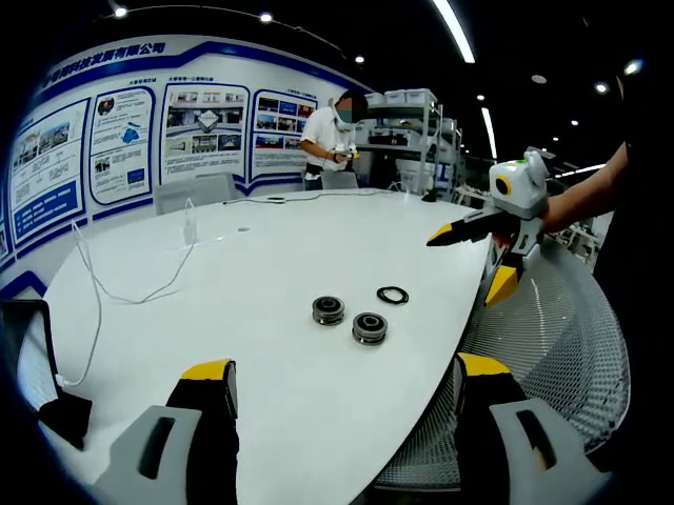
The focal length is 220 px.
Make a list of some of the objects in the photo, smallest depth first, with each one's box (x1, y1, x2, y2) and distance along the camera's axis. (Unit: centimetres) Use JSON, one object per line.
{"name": "metal bearing", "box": [352, 312, 388, 346], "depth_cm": 24.5}
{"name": "metal bearing", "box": [313, 297, 344, 326], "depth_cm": 27.2}
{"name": "grey mesh chair", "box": [155, 173, 236, 215], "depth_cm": 82.7}
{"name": "grey mesh chair", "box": [321, 170, 358, 189], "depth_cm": 172.0}
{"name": "white plastic bin", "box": [405, 88, 437, 105], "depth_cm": 200.1}
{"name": "white plastic bin", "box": [385, 90, 407, 104], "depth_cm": 217.5}
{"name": "metal shelf rack", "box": [357, 98, 442, 194], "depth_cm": 219.3}
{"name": "white plastic bin", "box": [365, 93, 385, 106], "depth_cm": 236.0}
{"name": "white plastic bin", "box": [390, 128, 421, 148], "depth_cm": 236.5}
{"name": "white plastic bin", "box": [355, 119, 376, 144], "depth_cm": 260.8}
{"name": "white plastic bin", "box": [396, 160, 435, 193], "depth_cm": 285.7}

